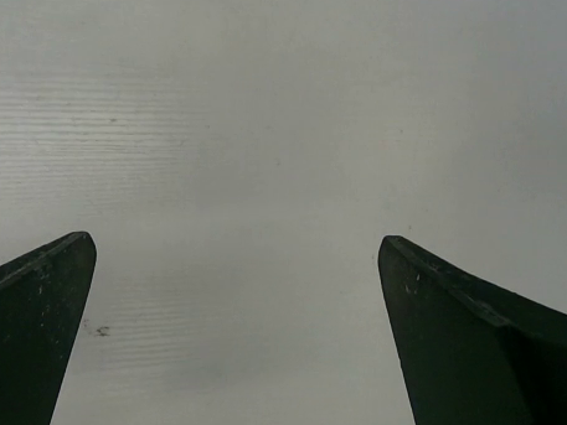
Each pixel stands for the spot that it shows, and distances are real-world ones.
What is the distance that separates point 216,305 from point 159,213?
2.81 inches

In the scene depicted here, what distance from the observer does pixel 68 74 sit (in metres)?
0.281

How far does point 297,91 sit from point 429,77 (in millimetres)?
115

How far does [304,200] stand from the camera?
34.3 cm

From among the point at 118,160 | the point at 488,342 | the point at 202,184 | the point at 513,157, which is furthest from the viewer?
the point at 513,157

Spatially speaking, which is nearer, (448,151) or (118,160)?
(118,160)

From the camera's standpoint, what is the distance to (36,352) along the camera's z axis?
110mm

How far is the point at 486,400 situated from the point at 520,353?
0.050 ft

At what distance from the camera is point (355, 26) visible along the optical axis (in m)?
0.354

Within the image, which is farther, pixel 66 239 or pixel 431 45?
pixel 431 45

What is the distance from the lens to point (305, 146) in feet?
1.123

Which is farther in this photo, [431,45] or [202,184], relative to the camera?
[431,45]

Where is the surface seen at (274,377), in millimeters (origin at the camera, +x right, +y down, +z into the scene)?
(-6, 113, 339)

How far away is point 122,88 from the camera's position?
29.3 centimetres

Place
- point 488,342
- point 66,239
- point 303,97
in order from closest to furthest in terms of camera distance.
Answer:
point 488,342
point 66,239
point 303,97

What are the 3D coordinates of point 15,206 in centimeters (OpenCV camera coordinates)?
(-15.6, -0.4, 27.3)

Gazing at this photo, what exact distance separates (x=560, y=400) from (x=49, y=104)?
28.9cm

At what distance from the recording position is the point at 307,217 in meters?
0.344

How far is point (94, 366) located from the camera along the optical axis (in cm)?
29.4

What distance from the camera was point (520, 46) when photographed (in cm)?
41.5

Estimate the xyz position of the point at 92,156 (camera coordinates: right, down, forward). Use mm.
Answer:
(-117, -34, 288)

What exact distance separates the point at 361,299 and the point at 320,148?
0.377ft

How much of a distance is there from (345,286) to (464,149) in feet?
0.493
